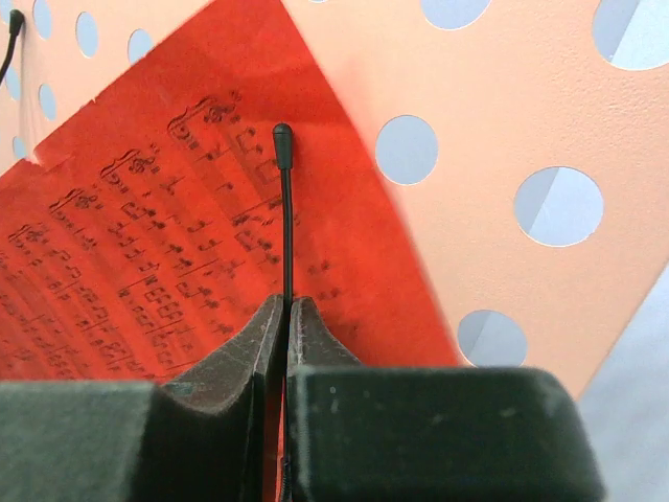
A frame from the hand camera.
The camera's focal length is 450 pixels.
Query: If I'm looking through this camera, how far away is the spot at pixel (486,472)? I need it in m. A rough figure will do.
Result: Looks like 0.03 metres.
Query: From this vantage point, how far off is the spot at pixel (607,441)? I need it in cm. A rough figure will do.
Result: Approximately 40 centimetres.
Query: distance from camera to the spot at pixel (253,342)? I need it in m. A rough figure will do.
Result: It's about 0.10 metres away.
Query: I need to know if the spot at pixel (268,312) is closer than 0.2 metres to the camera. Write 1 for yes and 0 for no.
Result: 1
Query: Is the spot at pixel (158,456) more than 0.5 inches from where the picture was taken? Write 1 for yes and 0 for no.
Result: 1
